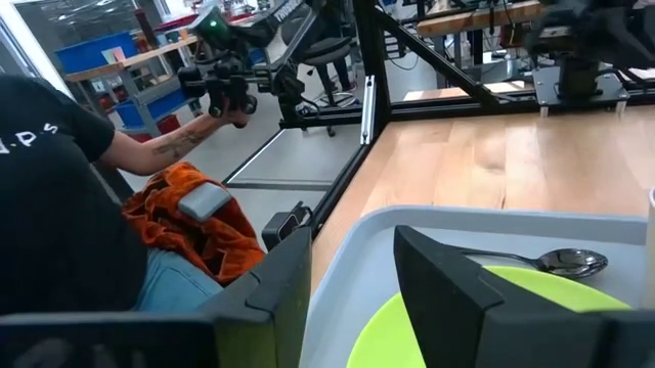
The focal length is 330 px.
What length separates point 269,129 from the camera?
3570 mm

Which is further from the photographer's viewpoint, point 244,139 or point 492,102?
point 244,139

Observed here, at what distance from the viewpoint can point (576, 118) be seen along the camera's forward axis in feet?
1.863

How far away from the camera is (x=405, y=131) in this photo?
2.270 ft

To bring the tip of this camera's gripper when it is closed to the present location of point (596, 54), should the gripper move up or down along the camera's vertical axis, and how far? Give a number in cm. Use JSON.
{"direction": "up", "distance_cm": 17.7}

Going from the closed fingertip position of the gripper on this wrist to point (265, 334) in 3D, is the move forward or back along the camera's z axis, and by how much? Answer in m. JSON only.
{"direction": "back", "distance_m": 0.061}

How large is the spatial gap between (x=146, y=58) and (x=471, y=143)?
11.071 ft

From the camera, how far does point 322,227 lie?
481 millimetres

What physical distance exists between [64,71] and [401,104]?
137.74 inches

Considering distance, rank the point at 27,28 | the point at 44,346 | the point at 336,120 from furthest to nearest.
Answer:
the point at 27,28 > the point at 336,120 > the point at 44,346

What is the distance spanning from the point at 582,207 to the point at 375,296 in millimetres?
271

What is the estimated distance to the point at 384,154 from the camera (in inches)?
24.58

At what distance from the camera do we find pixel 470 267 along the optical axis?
76 millimetres

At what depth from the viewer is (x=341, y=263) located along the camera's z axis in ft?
1.227

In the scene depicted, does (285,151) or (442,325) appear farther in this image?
(285,151)

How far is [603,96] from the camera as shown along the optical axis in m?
0.564

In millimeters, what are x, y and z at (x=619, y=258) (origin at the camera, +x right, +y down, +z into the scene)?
(283, 71, 317)

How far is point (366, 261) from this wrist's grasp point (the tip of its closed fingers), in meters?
0.297

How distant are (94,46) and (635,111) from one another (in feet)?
11.920

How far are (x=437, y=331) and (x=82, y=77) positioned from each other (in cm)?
371.6

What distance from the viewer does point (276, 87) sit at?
0.795 m

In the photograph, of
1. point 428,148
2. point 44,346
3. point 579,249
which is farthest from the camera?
point 428,148

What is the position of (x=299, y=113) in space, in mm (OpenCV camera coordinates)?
(-70, -184, 870)

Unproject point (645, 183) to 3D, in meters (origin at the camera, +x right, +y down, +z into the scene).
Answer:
(0.384, -0.001, 0.396)

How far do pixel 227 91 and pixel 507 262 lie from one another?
560mm

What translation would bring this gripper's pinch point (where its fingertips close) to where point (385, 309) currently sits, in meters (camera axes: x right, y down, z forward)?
(0.043, 0.095, 0.193)

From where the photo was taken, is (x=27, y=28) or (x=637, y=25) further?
(x=27, y=28)
